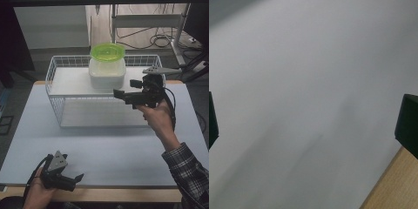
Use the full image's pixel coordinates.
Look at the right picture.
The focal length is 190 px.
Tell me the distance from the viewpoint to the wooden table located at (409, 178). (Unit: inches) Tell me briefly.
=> Depth: 5.1 inches.
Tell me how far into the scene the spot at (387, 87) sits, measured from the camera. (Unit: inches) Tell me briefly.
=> Approximately 6.5 inches.
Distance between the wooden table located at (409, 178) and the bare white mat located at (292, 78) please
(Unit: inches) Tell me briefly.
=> About 4.3 inches apart.
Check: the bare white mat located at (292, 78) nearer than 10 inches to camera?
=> yep
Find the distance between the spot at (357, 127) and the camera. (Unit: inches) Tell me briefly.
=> The spot at (357, 127) sits about 5.6 inches away.
